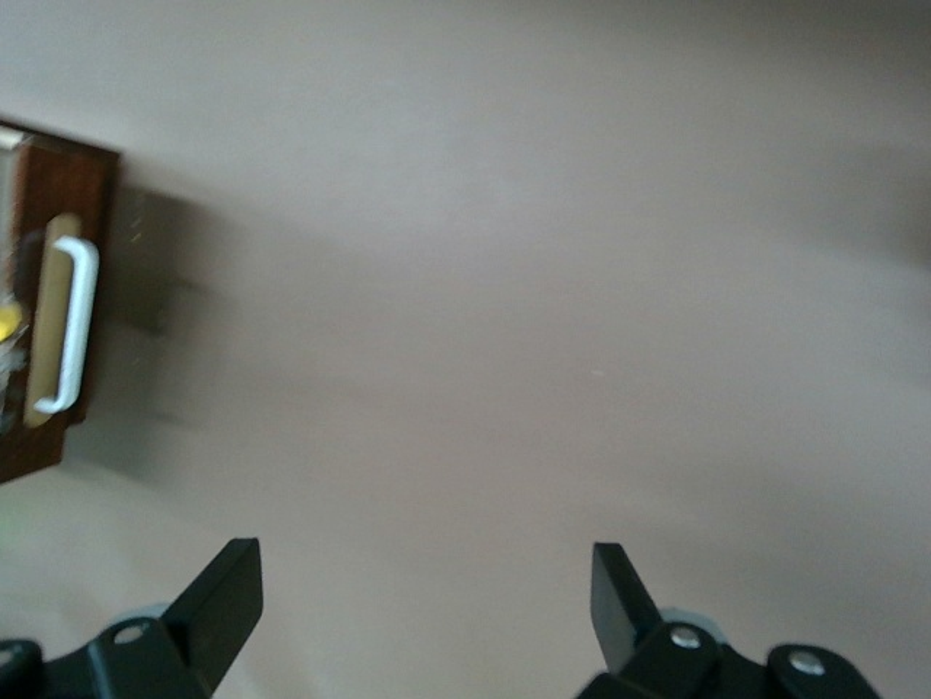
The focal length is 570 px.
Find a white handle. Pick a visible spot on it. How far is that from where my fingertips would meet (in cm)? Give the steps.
Where the fingertips would meet: at (432, 556), depth: about 16.4 cm
White handle: at (82, 251), depth: about 51.2 cm
Forward = object depth - fingertip depth = 51.2 - 16.4 = 34.8 cm
Right of the fingertips: about -34.5 cm
Down from the fingertips: about -15.2 cm
Distance = sqrt(forward^2 + right^2 + down^2) = sqrt(34.8^2 + (-34.5)^2 + (-15.2)^2) = 51.3 cm
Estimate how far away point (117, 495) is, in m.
0.724
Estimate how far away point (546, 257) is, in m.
0.563
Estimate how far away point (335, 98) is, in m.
0.593
